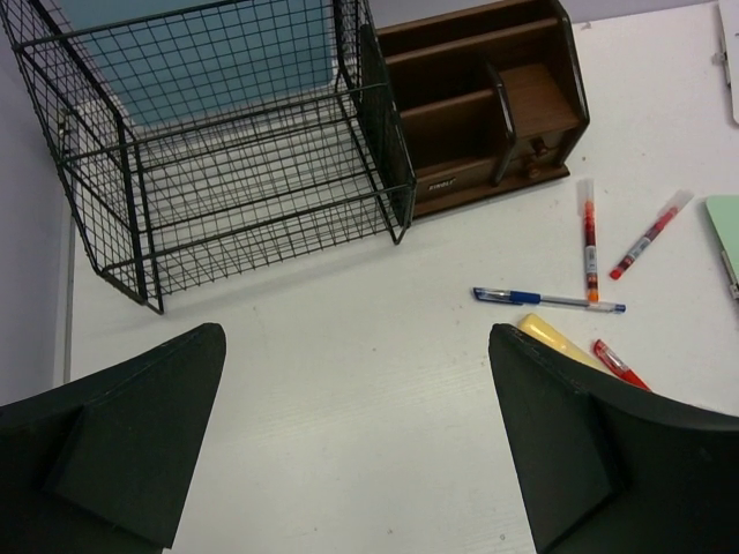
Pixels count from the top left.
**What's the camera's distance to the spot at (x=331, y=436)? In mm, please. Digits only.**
399

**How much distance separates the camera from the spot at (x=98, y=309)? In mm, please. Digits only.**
449

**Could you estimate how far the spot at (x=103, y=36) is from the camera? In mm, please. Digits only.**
392

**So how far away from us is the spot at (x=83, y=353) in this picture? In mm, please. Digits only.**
430

